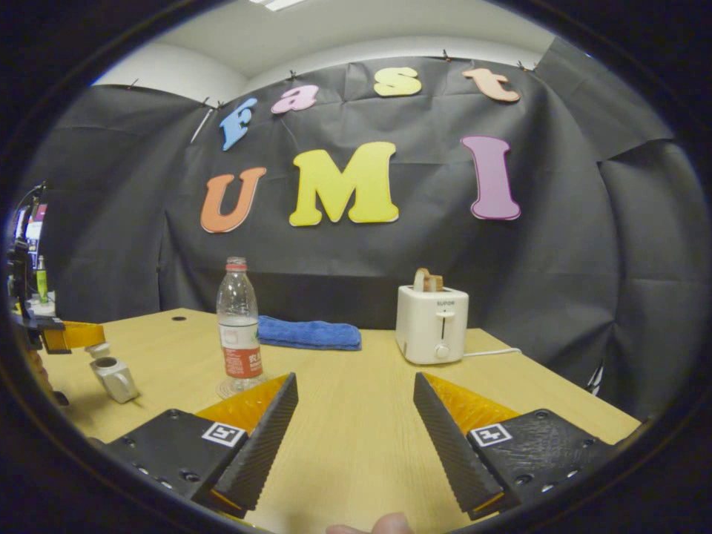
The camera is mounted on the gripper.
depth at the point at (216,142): 93 centimeters.
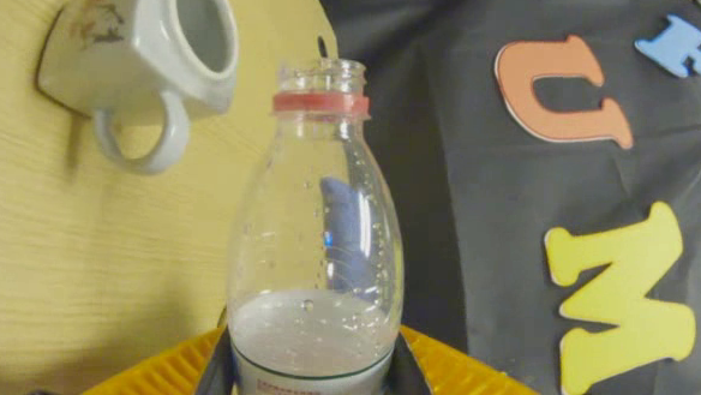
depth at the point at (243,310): 10 centimeters.
